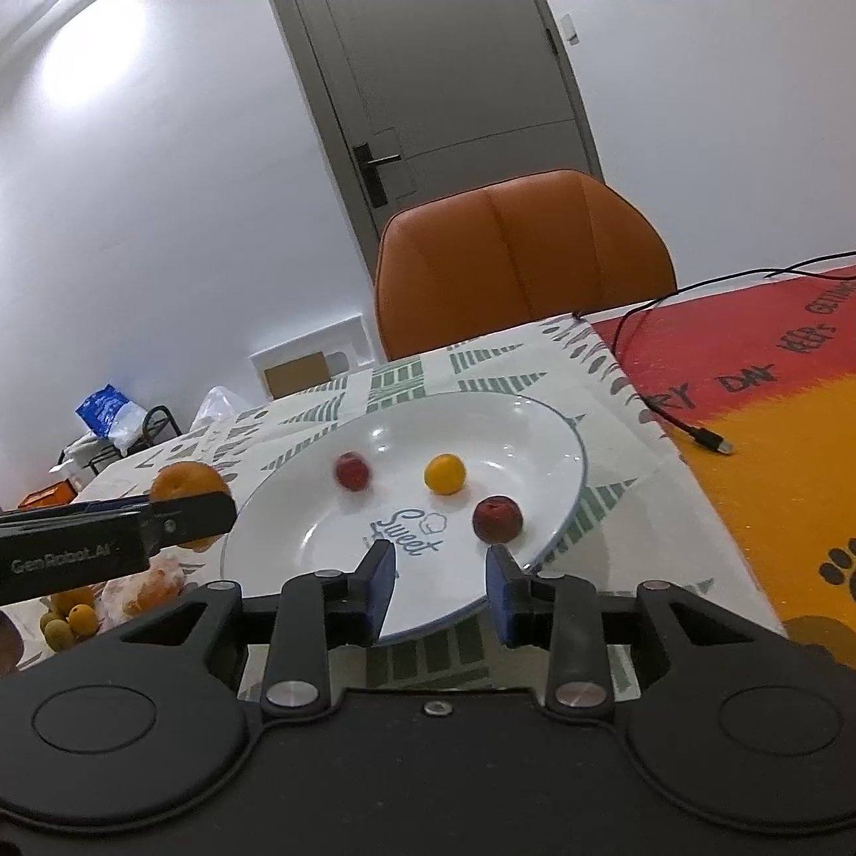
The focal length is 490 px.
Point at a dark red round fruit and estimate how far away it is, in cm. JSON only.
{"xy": [352, 471], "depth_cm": 32.7}
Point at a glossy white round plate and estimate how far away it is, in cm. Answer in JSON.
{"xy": [530, 428], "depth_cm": 29.0}
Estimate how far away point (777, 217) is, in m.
0.71
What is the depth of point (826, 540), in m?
0.18
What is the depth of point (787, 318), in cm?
38.0
